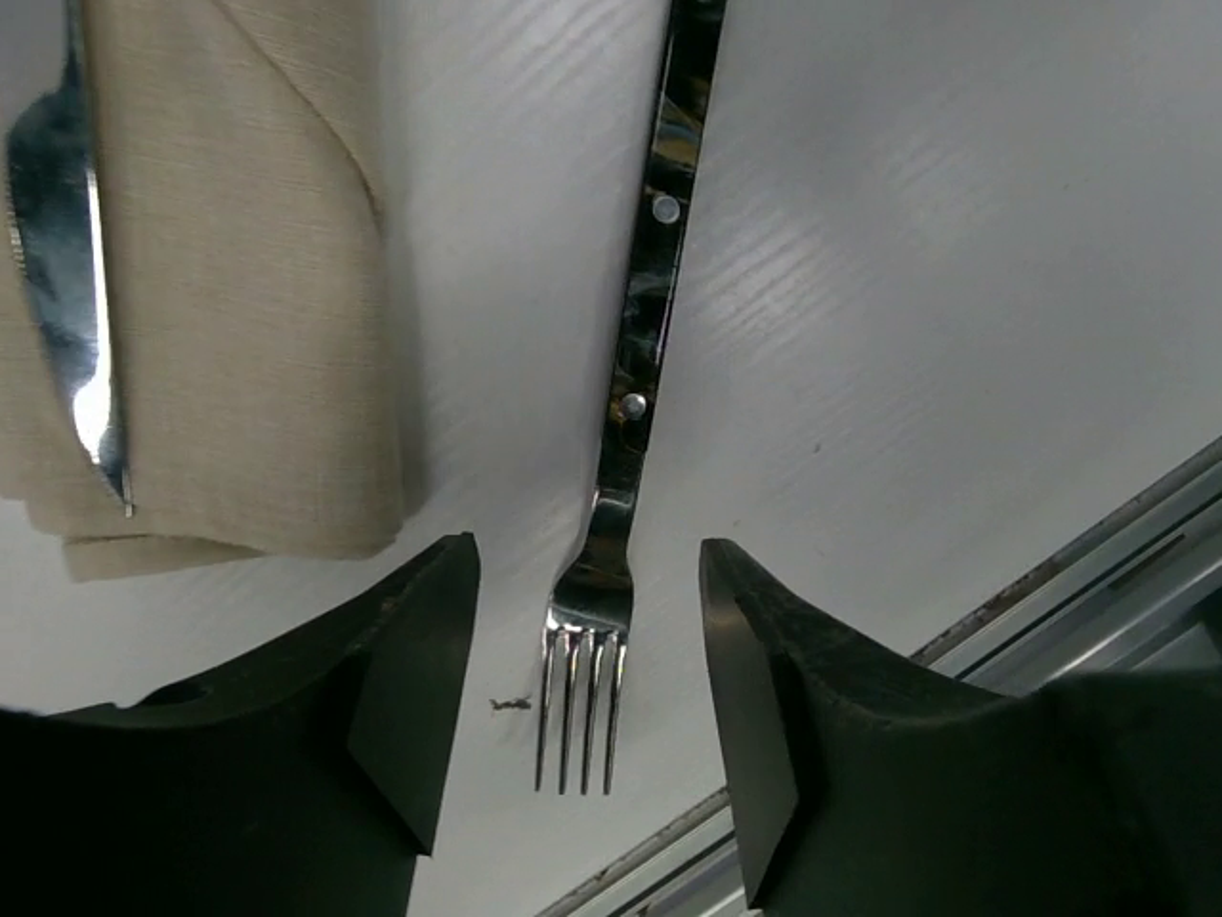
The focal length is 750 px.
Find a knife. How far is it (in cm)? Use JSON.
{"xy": [67, 287], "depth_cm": 15.0}
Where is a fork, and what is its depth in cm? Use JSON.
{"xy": [640, 363], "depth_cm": 18.0}
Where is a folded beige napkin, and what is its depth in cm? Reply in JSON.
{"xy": [239, 287], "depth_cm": 15.3}
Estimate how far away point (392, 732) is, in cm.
9.1
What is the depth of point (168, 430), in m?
0.163
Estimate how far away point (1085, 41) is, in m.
0.175
